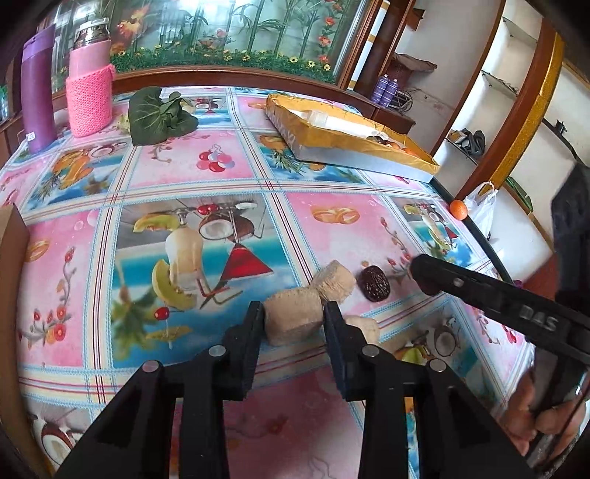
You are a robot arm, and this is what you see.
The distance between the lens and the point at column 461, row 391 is 1.9 inches.
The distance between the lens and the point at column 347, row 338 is 3.4 inches.
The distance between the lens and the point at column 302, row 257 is 6.5 inches.
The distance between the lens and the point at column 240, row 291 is 5.3 inches.
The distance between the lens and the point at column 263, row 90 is 15.9 inches.
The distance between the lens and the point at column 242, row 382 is 2.6 inches.
